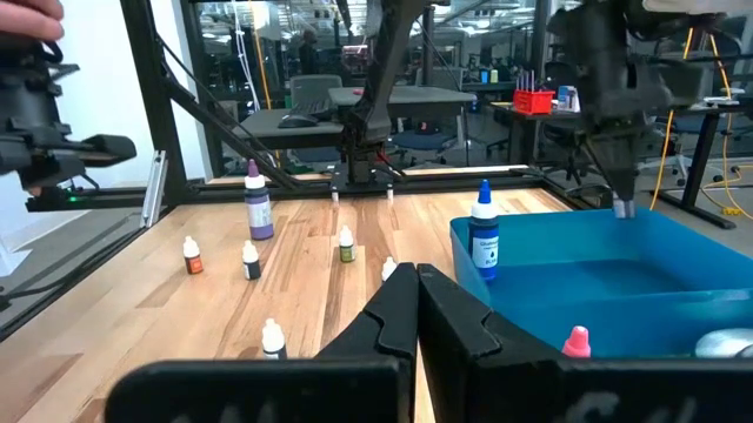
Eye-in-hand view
Q: Tell me how far the end effector's fingertips are from the blue-capped bottle at pixel 485,228. (in centimetres) Format: JSON
A: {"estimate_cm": 33.8}
